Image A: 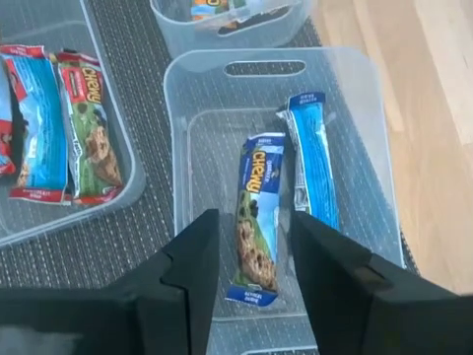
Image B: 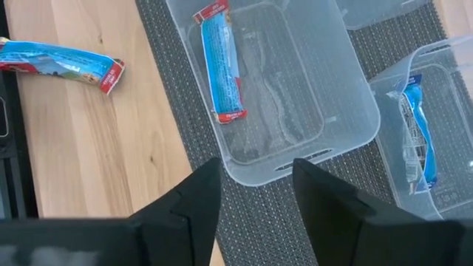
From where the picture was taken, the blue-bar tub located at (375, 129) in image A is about twenty-nine centimetres away.
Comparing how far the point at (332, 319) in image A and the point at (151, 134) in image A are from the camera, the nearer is the point at (332, 319) in image A.
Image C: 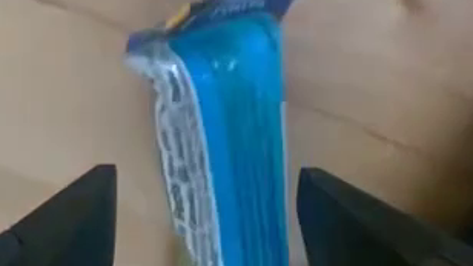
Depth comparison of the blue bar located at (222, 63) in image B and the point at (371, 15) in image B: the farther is the point at (371, 15) in image B.
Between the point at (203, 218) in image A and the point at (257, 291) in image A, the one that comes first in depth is the point at (203, 218) in image A.
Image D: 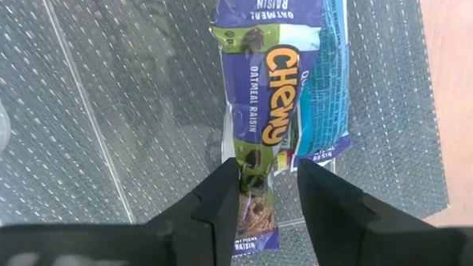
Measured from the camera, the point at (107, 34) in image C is eleven centimetres away.
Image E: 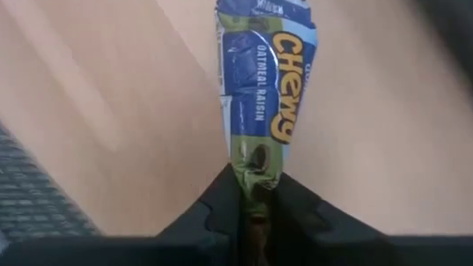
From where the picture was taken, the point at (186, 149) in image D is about fourteen centimetres away.
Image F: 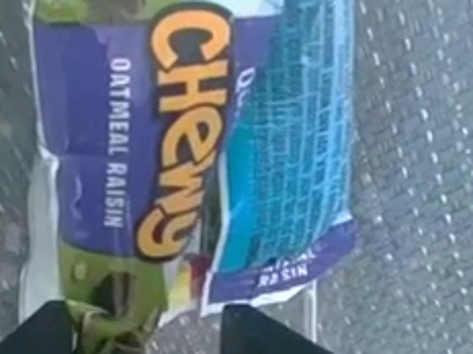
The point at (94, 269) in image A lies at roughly twenty-five centimetres from the camera.
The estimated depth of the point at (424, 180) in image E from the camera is fourteen centimetres.
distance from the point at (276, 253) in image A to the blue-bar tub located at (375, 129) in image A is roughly fourteen centimetres
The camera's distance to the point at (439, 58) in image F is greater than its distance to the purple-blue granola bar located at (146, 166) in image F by six centimetres.
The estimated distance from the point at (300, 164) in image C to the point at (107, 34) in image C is six centimetres.
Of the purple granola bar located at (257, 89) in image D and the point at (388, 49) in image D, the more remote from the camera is the point at (388, 49) in image D.
